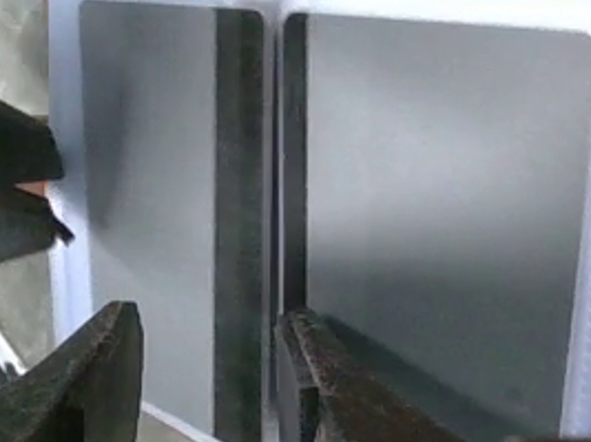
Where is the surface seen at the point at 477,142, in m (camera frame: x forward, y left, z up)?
(0.121, -0.025, 0.011)

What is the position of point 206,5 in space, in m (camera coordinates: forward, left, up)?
(0.152, 0.016, 0.038)

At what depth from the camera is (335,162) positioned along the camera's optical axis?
139 millimetres

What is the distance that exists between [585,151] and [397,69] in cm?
3.0

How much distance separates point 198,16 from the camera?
0.503ft

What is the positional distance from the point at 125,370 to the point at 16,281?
138 mm

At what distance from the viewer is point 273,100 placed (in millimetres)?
146

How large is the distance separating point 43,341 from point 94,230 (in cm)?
7.3

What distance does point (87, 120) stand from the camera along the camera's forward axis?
18.4 cm

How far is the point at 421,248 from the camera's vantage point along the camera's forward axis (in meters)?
0.131

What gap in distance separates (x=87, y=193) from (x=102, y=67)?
2.9 cm

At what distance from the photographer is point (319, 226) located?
0.144 meters

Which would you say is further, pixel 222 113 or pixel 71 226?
pixel 71 226

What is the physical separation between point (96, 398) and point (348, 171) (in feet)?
0.179

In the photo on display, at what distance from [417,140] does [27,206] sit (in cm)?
8.3

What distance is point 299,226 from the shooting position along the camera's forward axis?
0.148 meters

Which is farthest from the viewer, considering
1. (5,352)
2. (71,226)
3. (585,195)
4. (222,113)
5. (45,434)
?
(5,352)

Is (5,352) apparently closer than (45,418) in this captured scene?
No

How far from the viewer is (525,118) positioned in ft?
0.378

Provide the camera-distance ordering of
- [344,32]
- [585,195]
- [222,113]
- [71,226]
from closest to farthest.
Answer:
1. [585,195]
2. [344,32]
3. [222,113]
4. [71,226]

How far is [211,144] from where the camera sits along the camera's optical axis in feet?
0.518

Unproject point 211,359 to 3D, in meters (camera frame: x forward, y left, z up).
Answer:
(0.171, 0.017, -0.027)
